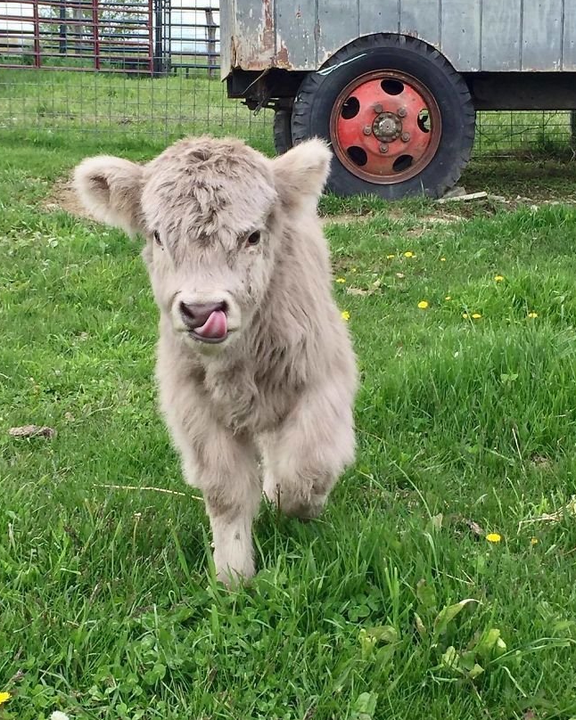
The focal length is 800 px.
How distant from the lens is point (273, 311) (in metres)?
2.47

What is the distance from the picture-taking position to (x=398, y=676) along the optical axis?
6.36 feet

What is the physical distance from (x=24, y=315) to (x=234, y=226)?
3022 mm

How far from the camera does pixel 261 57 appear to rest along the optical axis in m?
7.00

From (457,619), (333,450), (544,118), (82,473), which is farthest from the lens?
(544,118)

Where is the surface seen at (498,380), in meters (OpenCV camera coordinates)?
(0.88, 0.09, 3.34)

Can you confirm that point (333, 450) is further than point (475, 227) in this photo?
No

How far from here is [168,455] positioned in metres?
3.26

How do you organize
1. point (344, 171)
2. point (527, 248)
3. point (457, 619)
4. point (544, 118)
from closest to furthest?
point (457, 619) < point (527, 248) < point (344, 171) < point (544, 118)

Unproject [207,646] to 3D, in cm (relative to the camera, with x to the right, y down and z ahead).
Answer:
(-21, 74, 208)

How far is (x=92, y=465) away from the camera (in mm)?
3123

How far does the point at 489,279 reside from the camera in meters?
4.81

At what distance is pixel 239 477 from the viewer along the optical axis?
8.23ft

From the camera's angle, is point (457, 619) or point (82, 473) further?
point (82, 473)

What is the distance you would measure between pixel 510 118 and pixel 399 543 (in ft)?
31.2

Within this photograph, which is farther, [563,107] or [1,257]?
[563,107]

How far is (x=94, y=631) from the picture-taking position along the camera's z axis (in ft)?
6.98

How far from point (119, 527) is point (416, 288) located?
10.0 feet

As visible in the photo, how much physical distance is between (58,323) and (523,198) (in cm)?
500

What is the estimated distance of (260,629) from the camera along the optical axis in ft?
7.00

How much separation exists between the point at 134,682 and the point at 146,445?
1.41m

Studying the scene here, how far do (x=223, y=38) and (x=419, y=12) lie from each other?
2.07 m

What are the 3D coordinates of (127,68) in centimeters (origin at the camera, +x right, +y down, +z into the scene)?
(-314, -573, 1568)
